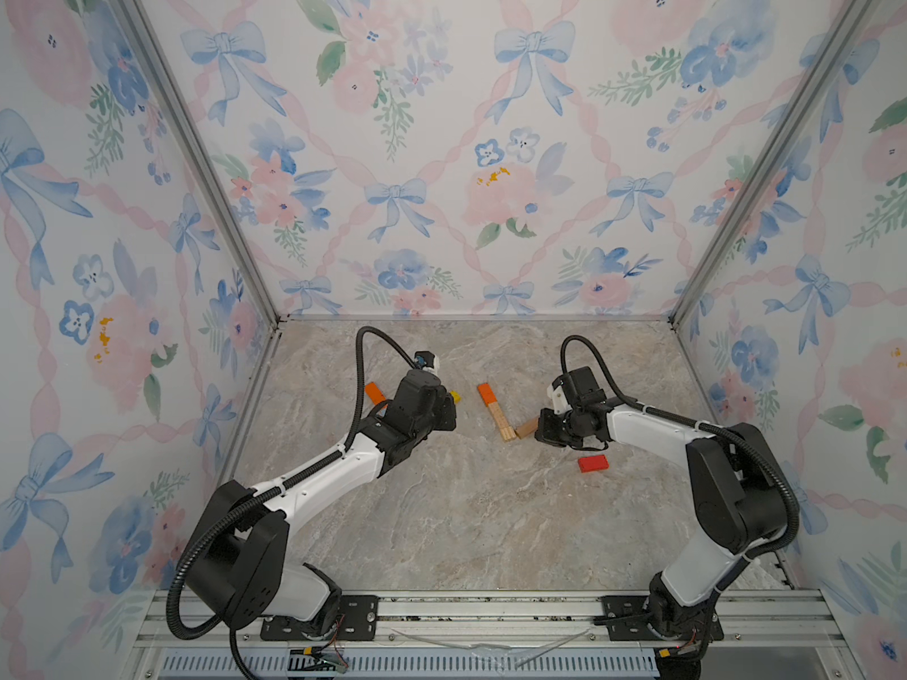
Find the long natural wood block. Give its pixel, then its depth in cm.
(503, 424), 100.3 cm
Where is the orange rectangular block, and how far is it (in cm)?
(488, 396), 105.9 cm
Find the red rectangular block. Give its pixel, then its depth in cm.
(594, 463), 94.9 cm
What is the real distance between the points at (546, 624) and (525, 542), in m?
0.143
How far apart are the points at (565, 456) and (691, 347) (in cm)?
56.4
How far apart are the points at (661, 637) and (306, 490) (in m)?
0.667
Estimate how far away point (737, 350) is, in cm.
102.2
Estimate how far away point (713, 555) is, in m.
0.542
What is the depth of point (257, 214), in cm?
101.6
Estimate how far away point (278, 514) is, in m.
0.450
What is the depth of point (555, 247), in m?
1.096
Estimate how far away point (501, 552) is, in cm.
83.4
